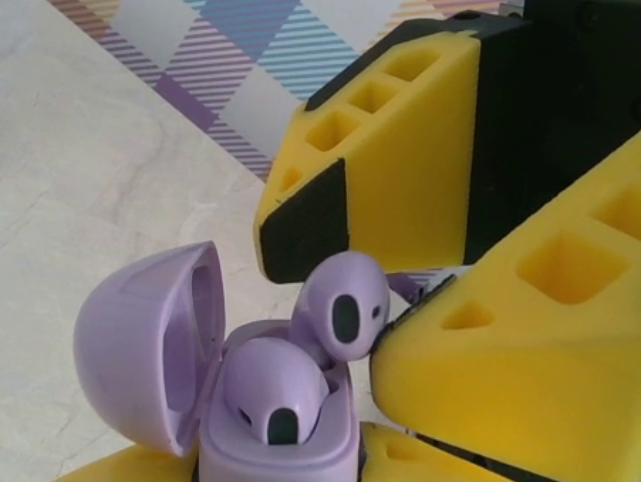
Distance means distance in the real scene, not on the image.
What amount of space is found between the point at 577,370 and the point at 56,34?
0.64 meters

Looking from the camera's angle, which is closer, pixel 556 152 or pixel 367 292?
pixel 367 292

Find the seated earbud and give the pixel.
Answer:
(275, 398)

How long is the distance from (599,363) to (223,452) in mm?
45

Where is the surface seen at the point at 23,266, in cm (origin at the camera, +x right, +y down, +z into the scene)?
(-21.3, 1.8, 38.2)

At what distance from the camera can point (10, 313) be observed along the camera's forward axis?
355mm

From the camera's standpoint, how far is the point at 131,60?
70.1 cm

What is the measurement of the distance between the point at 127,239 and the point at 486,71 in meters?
0.40

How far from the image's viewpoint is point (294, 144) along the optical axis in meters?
0.12

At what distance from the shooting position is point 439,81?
4.58 inches

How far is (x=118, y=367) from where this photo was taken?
65mm

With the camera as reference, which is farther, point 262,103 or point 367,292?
point 262,103

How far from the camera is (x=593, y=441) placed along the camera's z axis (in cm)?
7.6

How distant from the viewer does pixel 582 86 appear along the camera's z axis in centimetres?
12.6

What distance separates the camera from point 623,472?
0.08m

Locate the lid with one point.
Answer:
[147, 347]

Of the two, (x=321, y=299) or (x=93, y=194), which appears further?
(x=93, y=194)

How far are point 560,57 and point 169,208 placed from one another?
442 millimetres

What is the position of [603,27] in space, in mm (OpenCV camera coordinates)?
(57, -43, 117)
